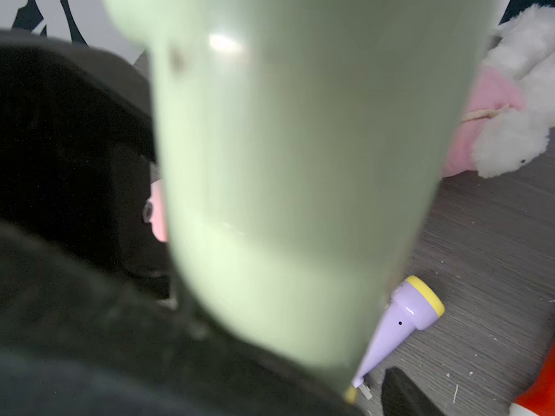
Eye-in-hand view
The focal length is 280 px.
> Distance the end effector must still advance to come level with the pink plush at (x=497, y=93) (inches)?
8.8 in or so.
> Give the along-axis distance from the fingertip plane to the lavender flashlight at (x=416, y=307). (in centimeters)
That'd be 14.7 cm.
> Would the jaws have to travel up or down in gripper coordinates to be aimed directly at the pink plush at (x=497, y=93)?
Shift up.
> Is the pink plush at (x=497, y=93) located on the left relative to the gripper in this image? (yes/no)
No.
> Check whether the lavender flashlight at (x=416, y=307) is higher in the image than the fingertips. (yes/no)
Yes.
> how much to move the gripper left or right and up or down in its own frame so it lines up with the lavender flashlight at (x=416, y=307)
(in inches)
Go 4.9 in right and 4.1 in down.
